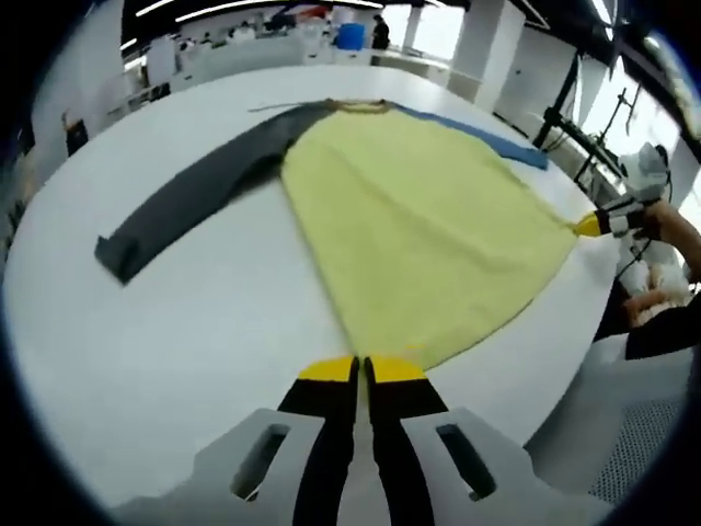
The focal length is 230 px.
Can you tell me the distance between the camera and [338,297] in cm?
15.3

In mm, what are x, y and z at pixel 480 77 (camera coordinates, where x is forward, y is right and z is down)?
(2601, 2001, -3011)

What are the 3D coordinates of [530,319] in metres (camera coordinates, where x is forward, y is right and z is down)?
(0.161, 0.151, 0.054)

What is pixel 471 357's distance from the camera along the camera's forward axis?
13.8cm

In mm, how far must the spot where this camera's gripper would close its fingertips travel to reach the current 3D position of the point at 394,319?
33

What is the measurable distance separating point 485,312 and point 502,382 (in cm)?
5.7

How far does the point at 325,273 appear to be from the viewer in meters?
0.163

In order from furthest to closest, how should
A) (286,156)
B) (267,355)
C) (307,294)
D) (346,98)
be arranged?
(346,98)
(286,156)
(307,294)
(267,355)

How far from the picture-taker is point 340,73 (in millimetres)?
608

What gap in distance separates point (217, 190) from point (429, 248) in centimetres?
21.3

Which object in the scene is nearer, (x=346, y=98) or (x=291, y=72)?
(x=346, y=98)

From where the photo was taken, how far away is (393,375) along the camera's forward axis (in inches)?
3.45

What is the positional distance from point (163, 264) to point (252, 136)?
0.695ft

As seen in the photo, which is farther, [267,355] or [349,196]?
[349,196]

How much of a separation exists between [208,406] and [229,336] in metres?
0.050

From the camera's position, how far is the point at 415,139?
310 mm

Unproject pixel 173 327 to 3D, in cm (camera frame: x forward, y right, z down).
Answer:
(12.1, -13.3, 4.9)

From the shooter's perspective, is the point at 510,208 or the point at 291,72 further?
the point at 291,72

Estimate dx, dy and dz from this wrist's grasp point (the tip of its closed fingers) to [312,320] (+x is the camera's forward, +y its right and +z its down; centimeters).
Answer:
(1.9, -2.8, -1.1)

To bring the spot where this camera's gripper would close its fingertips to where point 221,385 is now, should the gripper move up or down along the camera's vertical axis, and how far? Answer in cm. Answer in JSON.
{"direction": "down", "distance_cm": 2.7}

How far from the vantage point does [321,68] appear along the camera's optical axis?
669mm

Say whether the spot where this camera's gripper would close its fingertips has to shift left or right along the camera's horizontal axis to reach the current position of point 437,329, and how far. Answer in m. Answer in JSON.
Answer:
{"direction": "right", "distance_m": 0.054}

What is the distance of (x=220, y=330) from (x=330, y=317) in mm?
75

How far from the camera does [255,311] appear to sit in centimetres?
14.0

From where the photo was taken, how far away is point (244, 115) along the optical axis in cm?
32.6

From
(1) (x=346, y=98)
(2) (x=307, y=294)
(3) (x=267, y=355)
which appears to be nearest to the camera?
(3) (x=267, y=355)

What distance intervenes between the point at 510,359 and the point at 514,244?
0.126 meters
